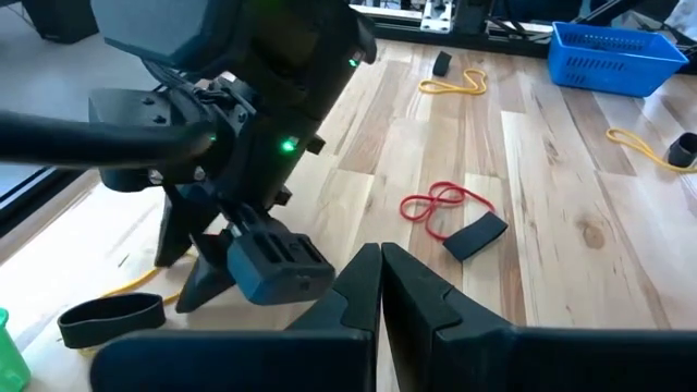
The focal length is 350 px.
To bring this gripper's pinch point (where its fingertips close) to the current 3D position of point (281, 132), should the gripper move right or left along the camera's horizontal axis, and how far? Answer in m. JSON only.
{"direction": "left", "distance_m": 0.046}

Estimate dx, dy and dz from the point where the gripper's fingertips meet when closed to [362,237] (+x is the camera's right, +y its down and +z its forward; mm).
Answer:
(-1, 13, 183)

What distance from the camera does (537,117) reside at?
444 millimetres

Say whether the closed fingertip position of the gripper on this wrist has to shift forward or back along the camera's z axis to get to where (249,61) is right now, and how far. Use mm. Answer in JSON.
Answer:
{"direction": "forward", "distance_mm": 31}

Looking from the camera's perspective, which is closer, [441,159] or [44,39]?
[441,159]

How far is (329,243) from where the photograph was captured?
28.8 cm

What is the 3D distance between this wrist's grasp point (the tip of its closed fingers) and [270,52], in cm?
9.7

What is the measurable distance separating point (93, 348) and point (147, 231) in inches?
3.87

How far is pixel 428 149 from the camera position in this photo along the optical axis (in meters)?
0.385

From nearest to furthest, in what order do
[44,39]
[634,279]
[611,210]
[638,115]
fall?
1. [634,279]
2. [611,210]
3. [638,115]
4. [44,39]

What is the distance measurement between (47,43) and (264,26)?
3.668m

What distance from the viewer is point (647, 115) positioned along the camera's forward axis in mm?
452

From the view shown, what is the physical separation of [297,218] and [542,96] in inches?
15.40

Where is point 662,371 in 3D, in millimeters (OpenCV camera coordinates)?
(32, 18, 36)

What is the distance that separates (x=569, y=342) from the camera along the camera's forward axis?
35mm

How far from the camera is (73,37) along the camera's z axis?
2746 mm

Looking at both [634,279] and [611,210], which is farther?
[611,210]

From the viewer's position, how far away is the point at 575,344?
0.035 meters

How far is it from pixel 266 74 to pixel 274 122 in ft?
0.102

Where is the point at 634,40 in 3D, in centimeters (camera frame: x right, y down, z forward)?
(42.7, -23.8, 52.6)

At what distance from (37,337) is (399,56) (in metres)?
0.549

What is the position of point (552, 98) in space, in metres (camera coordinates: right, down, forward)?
(0.276, -0.137, 0.479)

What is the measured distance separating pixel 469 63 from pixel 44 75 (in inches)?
115.79

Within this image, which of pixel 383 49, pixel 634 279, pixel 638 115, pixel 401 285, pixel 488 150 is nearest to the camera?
pixel 401 285

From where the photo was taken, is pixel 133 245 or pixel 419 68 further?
pixel 419 68

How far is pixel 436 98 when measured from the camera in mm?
471

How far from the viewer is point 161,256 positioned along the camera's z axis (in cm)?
25.0
